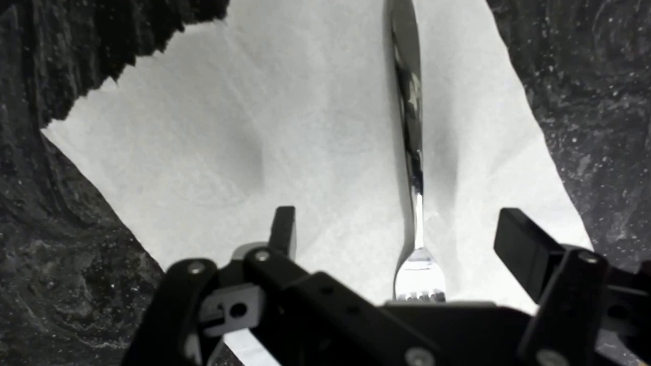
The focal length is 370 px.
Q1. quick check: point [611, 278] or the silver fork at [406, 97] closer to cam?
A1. It's point [611, 278].

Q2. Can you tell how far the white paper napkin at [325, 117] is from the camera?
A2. 17 cm or so.

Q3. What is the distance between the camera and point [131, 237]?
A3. Point [131, 237] sits about 19 cm away.

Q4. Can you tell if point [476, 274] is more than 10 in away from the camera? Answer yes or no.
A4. No.

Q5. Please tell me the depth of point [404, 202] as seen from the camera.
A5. Somewhere near 19 cm.

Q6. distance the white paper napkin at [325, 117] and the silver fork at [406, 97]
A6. Estimated: 4 cm.

